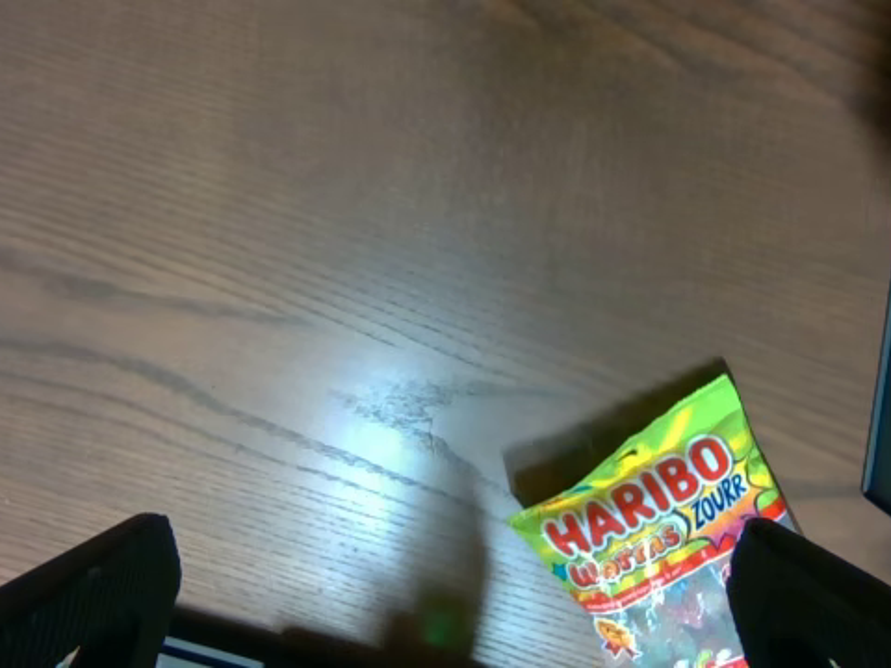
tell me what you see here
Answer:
a colorful bag of haribo candy lies on a brown wood-grain surface, with black gripper fingers poking in at the bottom corners and part of a dark object at the right edge.
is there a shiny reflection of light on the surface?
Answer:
yes, there's a bright glare spot on the wood.
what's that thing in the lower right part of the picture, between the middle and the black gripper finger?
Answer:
it's a bag of haribo candy.
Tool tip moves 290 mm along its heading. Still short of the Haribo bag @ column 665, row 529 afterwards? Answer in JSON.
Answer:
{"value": false}
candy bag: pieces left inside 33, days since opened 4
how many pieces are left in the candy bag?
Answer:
33 pieces
